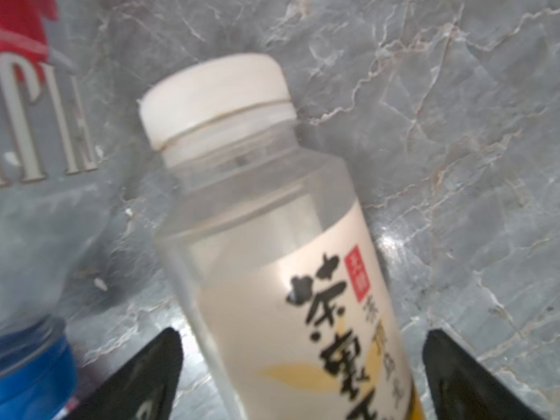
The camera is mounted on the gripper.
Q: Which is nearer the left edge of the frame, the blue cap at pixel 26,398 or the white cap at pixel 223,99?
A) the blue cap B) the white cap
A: A
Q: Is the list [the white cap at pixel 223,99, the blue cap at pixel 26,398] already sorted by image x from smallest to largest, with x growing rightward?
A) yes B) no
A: B
